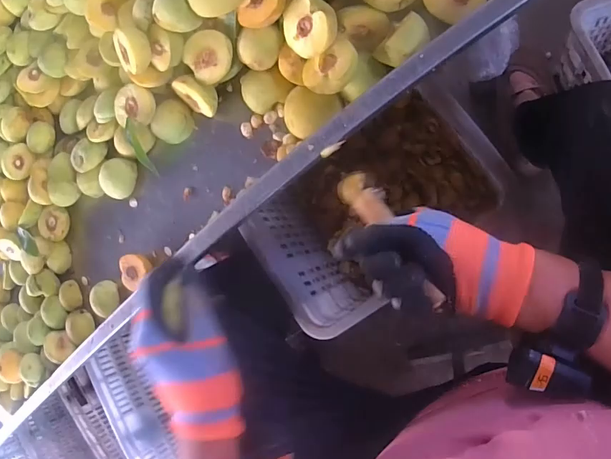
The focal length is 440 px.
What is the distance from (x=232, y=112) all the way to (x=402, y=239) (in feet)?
0.94

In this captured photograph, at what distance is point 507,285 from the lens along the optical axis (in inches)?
11.72

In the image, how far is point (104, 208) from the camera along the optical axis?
614 mm

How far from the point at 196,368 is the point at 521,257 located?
25.1 centimetres

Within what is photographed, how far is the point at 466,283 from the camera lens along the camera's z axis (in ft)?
1.02

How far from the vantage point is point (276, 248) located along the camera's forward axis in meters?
0.69

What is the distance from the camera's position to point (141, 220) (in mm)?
581

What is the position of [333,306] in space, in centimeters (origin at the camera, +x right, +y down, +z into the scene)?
(4.6, 12.5, 71.6)

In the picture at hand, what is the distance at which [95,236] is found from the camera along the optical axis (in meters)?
0.63

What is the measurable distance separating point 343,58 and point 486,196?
467 mm

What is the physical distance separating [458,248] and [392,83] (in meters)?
0.17

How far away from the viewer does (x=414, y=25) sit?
0.38 m

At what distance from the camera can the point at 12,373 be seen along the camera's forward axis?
2.160 ft

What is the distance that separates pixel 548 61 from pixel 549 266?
641 millimetres

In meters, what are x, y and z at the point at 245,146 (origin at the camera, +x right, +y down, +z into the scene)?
(-0.069, -0.097, 0.507)

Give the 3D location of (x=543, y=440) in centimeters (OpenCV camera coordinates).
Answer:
(15.2, 12.7, 22.4)

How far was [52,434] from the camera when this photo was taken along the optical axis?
1.09m

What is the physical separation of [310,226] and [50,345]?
1.717 feet
